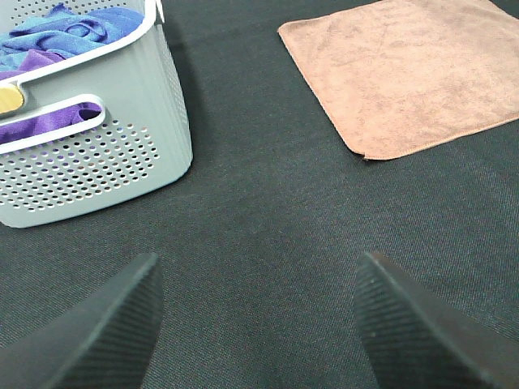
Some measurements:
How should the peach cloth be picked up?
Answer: Pinch it at a corner or edge and lift gently.
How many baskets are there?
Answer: There is one basket.
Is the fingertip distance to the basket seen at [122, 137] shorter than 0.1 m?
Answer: no
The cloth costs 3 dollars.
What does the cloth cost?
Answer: The cloth costs 3 dollars.
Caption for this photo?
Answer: A laundry basket and a flat cloth rest on a dark surface.
